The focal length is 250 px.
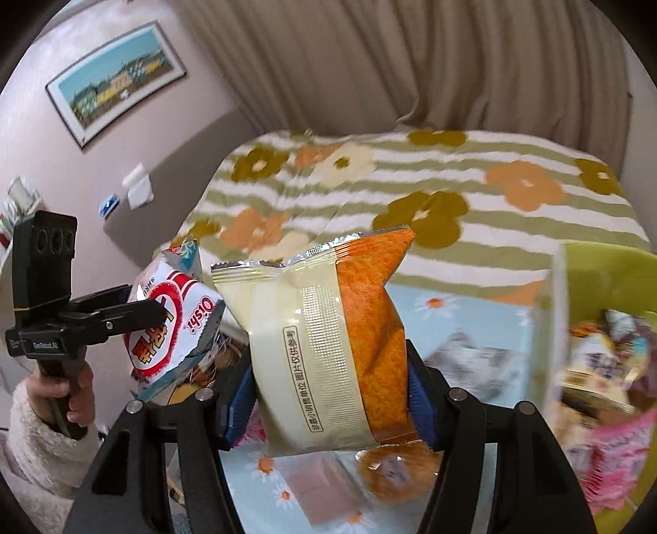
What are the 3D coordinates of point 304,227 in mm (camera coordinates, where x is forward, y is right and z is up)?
(824, -83, 176)

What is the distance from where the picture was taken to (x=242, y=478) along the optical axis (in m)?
0.253

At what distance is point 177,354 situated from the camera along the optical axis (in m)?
0.137

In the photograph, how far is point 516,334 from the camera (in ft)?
0.810

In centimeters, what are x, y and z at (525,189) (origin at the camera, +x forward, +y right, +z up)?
(57.5, 61.1, 28.4)

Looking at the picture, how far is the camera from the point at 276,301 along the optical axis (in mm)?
94

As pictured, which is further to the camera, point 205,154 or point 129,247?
point 205,154

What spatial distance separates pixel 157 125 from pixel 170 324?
139.8 cm

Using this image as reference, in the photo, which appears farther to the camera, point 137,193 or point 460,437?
point 137,193

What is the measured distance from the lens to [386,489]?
18.6 centimetres

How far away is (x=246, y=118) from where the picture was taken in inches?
50.70

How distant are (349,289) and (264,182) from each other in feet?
3.570

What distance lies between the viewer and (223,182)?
1.106 m

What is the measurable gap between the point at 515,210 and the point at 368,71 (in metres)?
0.961

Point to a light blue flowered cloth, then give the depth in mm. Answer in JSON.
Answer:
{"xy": [472, 312], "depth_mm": 293}

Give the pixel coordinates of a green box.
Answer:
(608, 271)

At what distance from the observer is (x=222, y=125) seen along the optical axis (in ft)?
3.877

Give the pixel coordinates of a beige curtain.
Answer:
[411,62]

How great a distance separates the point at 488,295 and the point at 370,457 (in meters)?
0.423

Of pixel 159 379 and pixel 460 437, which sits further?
pixel 159 379
